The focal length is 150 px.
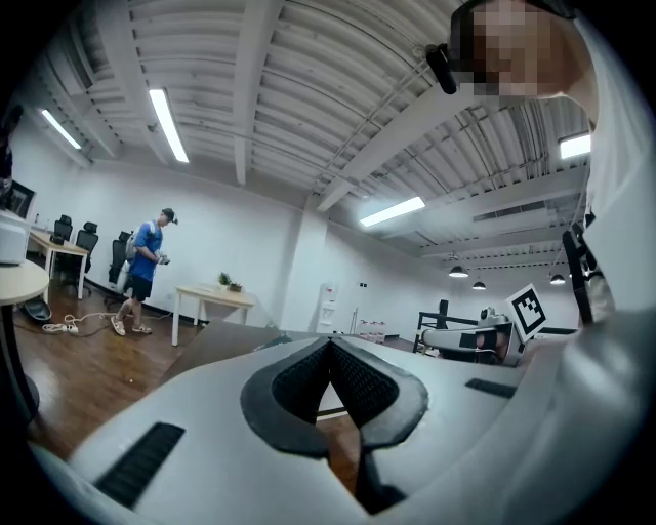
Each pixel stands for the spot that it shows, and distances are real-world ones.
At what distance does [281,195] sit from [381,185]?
6.573 ft

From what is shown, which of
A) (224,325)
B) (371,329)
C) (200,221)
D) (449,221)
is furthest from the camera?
(371,329)

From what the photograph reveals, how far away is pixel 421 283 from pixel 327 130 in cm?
527.5

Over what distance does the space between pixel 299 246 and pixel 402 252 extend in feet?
10.827

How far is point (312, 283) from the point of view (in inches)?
119.79

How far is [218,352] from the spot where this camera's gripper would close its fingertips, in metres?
0.763

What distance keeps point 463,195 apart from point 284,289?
3813mm

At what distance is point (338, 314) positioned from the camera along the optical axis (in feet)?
11.492

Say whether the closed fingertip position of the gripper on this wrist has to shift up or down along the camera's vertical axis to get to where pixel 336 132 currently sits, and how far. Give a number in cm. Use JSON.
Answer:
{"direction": "up", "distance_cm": 176.3}

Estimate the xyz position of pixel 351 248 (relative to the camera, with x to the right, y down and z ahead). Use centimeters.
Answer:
(52.6, -32.4, 376.4)

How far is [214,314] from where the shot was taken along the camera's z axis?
7.732 feet

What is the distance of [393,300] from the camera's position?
428.2cm

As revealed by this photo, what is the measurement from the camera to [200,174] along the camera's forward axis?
2.256m

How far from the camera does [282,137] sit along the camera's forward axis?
6.171ft

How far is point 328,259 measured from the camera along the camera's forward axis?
11.426 feet

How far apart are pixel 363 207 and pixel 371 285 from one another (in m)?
1.991

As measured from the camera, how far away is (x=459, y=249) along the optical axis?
3.648 metres

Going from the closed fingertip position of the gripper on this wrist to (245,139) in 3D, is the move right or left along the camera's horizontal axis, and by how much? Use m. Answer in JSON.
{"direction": "left", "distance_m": 1.126}

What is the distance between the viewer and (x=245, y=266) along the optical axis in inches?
106.03

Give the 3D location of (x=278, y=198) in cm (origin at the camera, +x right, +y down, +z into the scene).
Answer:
(-106.2, -131.2, 297.4)

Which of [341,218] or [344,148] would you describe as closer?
[344,148]

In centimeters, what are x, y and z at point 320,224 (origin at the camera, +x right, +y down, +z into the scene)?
(-19.9, -80.2, 321.5)

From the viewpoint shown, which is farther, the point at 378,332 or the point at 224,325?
the point at 378,332

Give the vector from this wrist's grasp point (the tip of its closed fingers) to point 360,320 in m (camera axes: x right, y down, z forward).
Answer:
(0.768, 1.438, 3.630)

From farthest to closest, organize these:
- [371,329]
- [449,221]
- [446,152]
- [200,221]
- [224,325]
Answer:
1. [371,329]
2. [449,221]
3. [200,221]
4. [446,152]
5. [224,325]

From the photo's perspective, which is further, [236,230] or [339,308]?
[339,308]

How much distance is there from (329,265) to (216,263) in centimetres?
229.9
